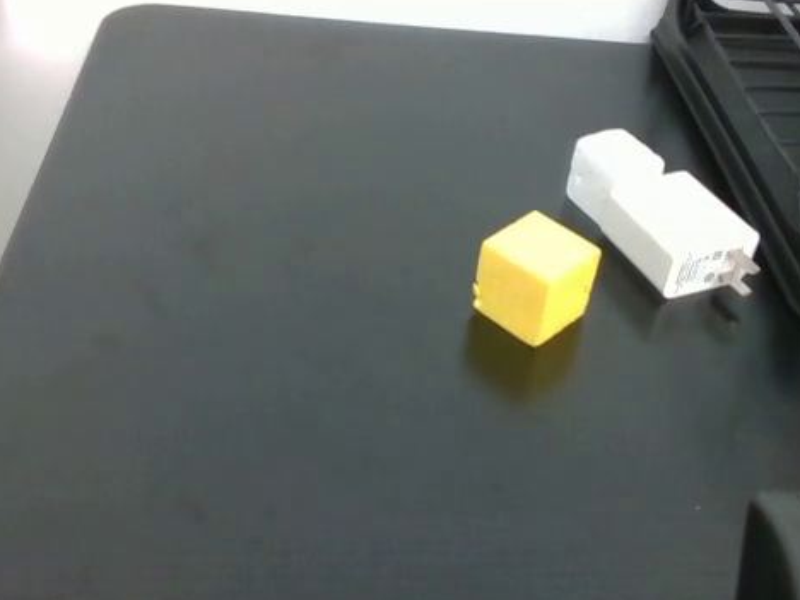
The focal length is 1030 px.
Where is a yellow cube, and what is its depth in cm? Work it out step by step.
Location: (535, 277)
Opposite edges: (502, 329), (564, 226)
Size in the image = sqrt((564 - 502)**2 + (329 - 226)**2) = 120 px
Physical size ~ 5.1 cm
Distance from the camera = focal length * physical size / size in the image = 1030 * 5.1 / 120 = 43.8 cm
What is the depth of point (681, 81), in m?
0.63
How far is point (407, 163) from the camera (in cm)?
53.8
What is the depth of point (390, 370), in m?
0.41
